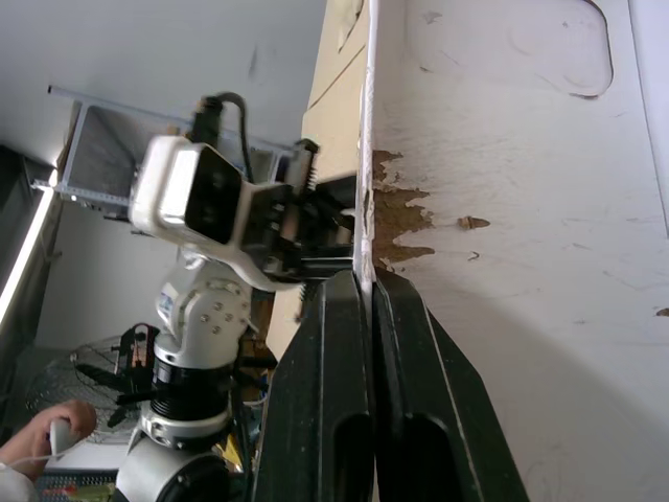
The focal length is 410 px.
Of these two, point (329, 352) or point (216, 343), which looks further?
point (216, 343)

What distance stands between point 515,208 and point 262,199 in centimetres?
12.4

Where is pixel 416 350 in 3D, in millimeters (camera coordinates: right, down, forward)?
(14, 16, 66)

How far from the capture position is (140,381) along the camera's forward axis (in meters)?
0.29

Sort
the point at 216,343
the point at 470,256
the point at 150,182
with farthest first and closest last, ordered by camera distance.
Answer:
the point at 216,343, the point at 150,182, the point at 470,256

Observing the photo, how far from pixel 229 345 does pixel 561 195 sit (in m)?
0.23

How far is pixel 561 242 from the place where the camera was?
0.12m

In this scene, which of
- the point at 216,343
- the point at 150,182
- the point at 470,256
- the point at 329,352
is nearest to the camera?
the point at 329,352

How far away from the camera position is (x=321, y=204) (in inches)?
8.91

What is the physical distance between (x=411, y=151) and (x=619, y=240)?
6.7 centimetres

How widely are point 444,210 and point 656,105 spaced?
3.48 inches

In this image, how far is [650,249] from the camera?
0.12 meters

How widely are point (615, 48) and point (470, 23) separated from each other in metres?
0.05

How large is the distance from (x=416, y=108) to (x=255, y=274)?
0.13 metres

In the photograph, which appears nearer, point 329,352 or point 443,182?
point 329,352

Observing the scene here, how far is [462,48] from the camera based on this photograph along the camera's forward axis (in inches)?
5.42

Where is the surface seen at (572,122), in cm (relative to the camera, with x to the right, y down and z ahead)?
(8.0, -4.2, 13.5)

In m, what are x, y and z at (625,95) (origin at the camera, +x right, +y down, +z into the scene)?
(0.101, -0.053, 0.139)

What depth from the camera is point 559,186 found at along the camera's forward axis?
0.416ft

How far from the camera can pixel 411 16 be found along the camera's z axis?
137 millimetres

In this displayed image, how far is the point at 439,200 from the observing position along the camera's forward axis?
11.7cm

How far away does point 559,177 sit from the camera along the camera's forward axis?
5.03 inches

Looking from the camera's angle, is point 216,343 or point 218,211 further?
point 216,343
